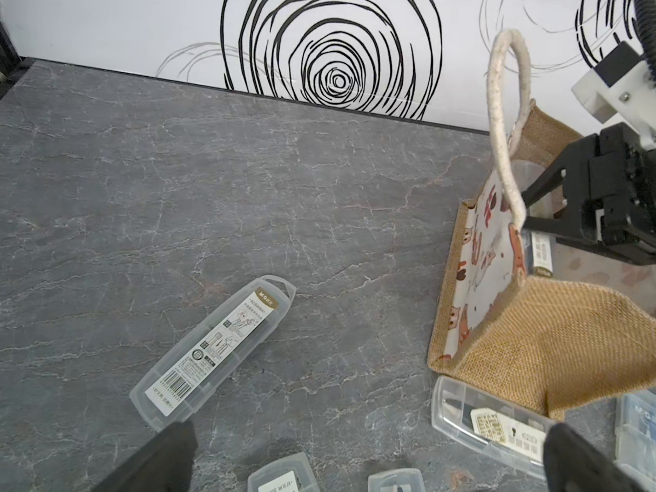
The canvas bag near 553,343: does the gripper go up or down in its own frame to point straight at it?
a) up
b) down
b
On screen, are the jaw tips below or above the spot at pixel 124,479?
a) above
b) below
a
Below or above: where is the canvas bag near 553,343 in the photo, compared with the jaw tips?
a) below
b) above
b
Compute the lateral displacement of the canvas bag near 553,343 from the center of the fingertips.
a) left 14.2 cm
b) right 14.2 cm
b
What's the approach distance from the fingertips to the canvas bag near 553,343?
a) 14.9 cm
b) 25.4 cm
a
